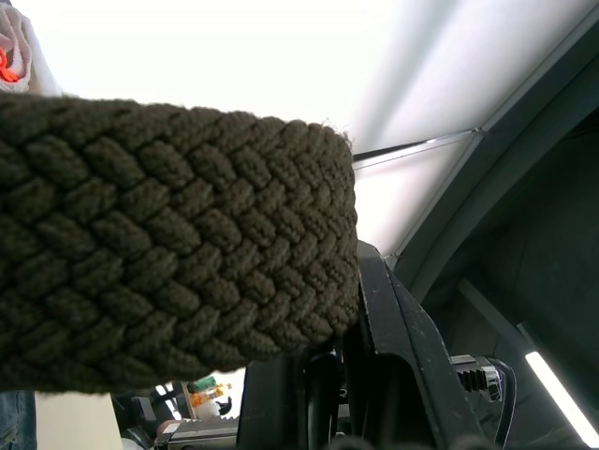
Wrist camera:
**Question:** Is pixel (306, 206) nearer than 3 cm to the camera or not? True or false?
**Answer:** false

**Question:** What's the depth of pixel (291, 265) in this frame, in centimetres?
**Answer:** 5.9 cm

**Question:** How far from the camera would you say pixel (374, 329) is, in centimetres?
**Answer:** 6.4 cm

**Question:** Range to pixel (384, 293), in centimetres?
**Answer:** 7.0 cm

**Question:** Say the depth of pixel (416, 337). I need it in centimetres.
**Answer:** 6.4 cm

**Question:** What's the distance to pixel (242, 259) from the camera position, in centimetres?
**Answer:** 5.7 cm

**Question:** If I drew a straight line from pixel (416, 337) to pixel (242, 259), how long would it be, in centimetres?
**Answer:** 3.3 cm

